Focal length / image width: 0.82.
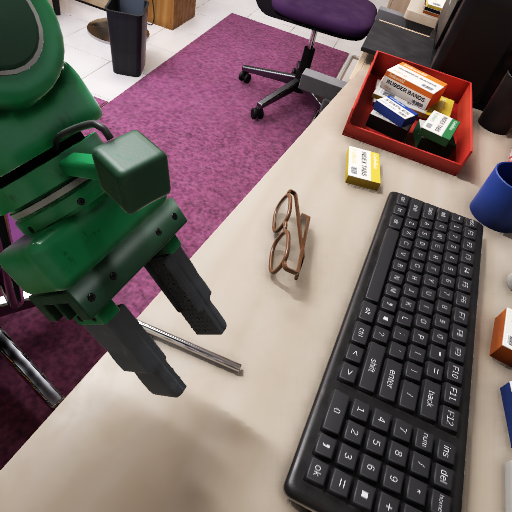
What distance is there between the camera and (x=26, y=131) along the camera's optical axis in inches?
7.96

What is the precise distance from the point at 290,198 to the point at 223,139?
1.48 m

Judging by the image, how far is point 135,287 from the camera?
1305 millimetres

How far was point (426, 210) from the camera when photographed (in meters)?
0.59

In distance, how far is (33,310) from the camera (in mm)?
1190

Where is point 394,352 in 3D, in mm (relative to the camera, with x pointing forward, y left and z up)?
(420, -137, -95)

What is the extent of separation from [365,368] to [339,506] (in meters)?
0.12

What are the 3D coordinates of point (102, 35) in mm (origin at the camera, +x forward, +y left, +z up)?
(2326, 838, 1204)

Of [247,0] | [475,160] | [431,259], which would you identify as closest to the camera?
[431,259]

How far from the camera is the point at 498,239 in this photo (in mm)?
610

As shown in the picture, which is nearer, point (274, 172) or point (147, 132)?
point (274, 172)

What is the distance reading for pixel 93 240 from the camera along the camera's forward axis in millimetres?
233

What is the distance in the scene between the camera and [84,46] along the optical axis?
7.395ft

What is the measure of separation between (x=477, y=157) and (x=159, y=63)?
1976 millimetres

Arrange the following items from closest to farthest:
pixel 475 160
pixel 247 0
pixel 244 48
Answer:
pixel 475 160 → pixel 244 48 → pixel 247 0

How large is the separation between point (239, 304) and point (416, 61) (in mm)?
871

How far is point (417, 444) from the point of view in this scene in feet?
1.18

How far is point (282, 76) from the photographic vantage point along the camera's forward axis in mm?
2182

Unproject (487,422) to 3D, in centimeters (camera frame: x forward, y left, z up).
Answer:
(41.3, -22.5, -16.2)

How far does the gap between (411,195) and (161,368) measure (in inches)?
19.71

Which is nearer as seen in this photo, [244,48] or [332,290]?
[332,290]

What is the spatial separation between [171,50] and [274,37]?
0.76 meters

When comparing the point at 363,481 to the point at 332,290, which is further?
the point at 332,290
